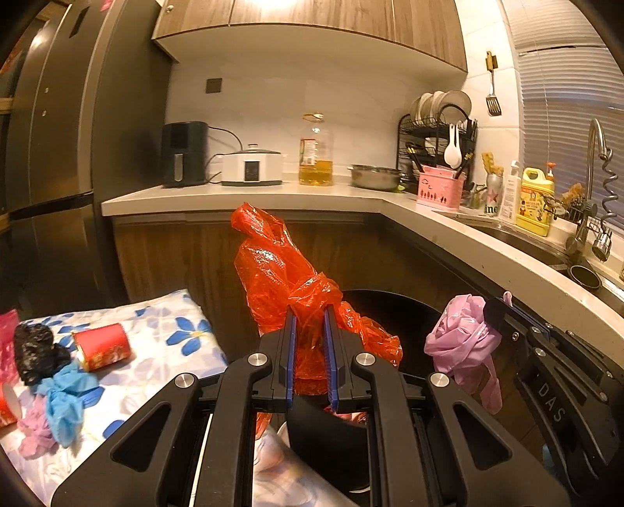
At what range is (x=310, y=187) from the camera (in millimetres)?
974

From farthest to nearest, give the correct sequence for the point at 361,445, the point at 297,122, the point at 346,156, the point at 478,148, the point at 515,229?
the point at 346,156 > the point at 297,122 > the point at 478,148 > the point at 515,229 > the point at 361,445

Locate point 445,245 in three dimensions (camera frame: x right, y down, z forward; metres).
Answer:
(0.270, -0.020, 0.428)

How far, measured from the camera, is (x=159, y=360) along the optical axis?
27.3 cm

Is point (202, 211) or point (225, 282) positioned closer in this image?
point (202, 211)

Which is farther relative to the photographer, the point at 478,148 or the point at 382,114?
the point at 382,114

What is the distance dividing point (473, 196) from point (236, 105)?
1.24m

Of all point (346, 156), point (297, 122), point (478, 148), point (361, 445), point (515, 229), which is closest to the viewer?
point (361, 445)

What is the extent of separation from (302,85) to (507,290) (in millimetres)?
1283

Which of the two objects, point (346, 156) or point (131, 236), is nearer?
point (131, 236)

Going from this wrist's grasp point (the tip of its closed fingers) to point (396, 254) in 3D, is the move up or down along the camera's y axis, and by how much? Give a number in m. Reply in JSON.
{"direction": "up", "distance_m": 0.037}

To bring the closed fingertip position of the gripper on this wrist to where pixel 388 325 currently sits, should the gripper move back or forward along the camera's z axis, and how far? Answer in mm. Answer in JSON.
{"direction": "forward", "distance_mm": 215}

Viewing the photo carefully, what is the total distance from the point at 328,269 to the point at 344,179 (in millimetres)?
651

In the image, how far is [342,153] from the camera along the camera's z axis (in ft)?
4.00

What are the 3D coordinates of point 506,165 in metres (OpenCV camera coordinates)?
(0.820, -0.377, 0.702)

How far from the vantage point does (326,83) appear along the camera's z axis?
1064 mm

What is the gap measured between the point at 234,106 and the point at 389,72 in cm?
91.0

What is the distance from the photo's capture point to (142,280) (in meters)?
0.74

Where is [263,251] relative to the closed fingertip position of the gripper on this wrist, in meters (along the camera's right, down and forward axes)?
(-0.027, -0.037, 0.006)

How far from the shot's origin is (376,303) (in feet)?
1.13

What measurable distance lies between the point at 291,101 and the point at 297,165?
1.192 feet

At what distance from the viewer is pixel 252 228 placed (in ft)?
0.48

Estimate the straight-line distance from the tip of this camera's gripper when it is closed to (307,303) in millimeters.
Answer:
19

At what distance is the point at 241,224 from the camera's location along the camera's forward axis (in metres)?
0.15

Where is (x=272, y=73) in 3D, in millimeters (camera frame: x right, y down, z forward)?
(-203, -972, 1004)

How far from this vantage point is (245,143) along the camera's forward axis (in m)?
1.12

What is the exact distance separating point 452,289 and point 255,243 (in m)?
0.45
